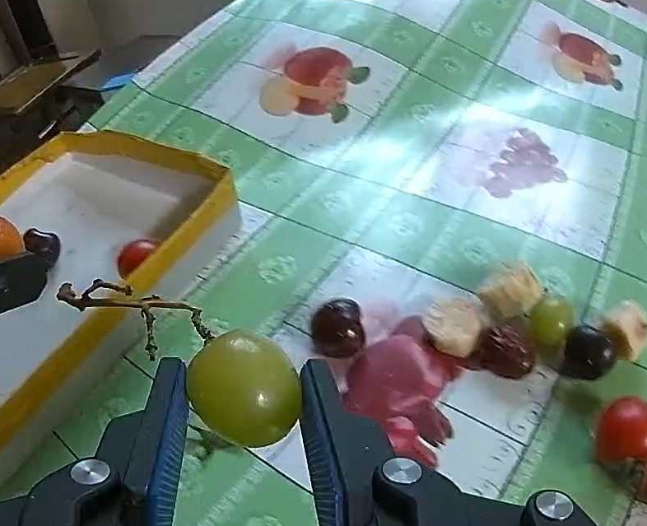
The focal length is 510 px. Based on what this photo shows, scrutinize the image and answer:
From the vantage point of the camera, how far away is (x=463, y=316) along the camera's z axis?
247mm

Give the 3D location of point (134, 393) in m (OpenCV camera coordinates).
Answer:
(-0.097, 0.070, 0.246)

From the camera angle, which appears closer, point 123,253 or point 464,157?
point 123,253

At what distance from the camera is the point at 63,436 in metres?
0.228

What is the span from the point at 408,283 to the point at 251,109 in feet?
0.697

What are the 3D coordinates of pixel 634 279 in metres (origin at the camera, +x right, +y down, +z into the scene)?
(0.188, 0.011, 0.264)

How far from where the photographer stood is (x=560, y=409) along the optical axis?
0.719ft

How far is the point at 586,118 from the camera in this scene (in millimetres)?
382

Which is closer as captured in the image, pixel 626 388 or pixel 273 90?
pixel 626 388

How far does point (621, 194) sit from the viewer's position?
314mm

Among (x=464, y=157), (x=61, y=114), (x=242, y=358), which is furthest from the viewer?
(x=61, y=114)

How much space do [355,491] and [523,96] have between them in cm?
41.7

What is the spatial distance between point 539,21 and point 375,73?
21.3cm

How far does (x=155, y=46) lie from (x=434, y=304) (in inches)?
57.71

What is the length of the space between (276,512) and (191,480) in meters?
0.043

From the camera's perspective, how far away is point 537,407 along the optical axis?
22.2cm

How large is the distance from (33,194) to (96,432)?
0.763 feet

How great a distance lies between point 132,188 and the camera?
1.192 feet

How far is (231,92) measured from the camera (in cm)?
41.7

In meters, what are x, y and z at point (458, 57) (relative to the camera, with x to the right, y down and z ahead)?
(0.130, -0.186, 0.432)

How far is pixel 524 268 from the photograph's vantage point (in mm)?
246

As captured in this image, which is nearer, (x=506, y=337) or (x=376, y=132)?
(x=506, y=337)

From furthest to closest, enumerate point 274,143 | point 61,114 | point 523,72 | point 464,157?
point 61,114
point 523,72
point 274,143
point 464,157
